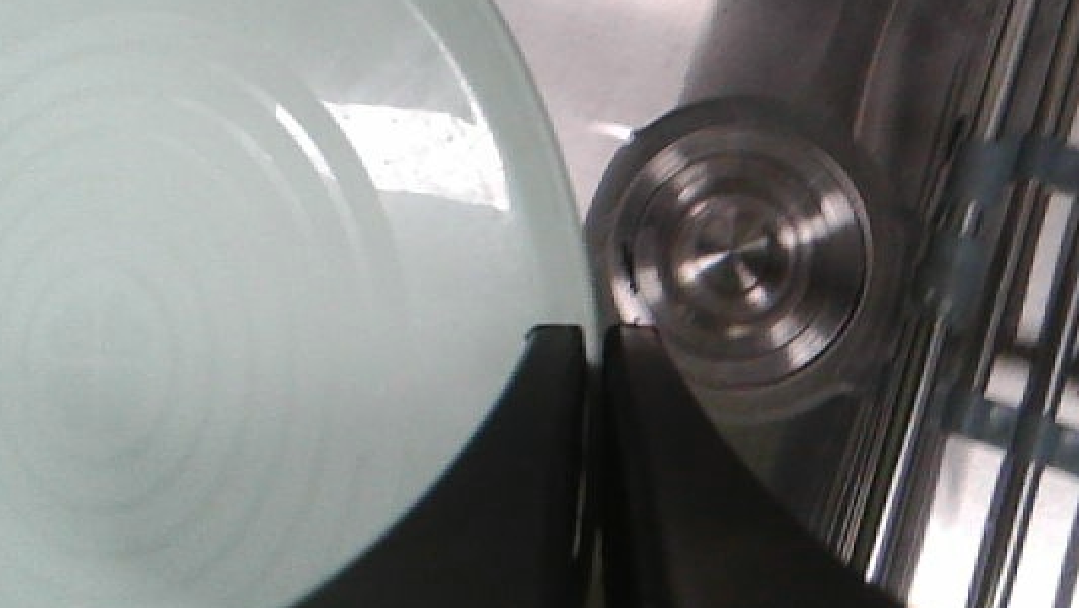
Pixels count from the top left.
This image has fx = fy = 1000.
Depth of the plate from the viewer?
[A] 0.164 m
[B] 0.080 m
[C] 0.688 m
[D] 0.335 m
A
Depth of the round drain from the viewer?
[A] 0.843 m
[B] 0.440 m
B
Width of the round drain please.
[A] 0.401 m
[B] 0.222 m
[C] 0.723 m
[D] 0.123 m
D
